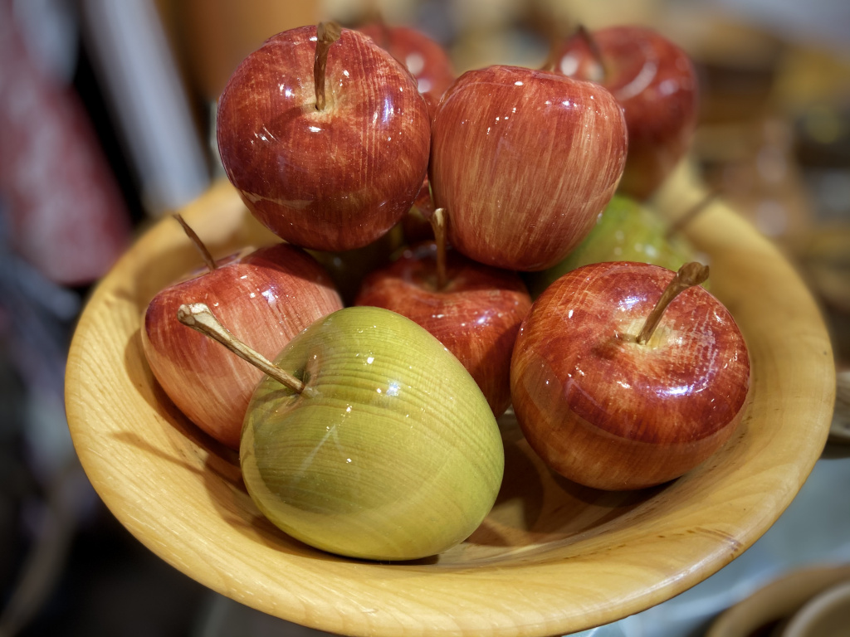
Input: Let me know the depth of the glossy red apple seen at <627, 377>.
Output: 10.9 in
Input: What's the camera's distance to the apple stem seen at <233, 344>?
Output: 10.7 in
Input: Has the green pear seen at <373, 440> got more than 17 in of space between it and the camera? Answer yes or no.
Output: no
Input: How do the spot at <800, 313> and the spot at <345, 59> compare, which is closer to the camera?
Output: the spot at <345, 59>
Input: What's the camera depth reading for the spot at <455, 457>?
Output: 10.8 in
Input: Guess how far the spot at <363, 442> is from the lens.
Output: 10.5 in
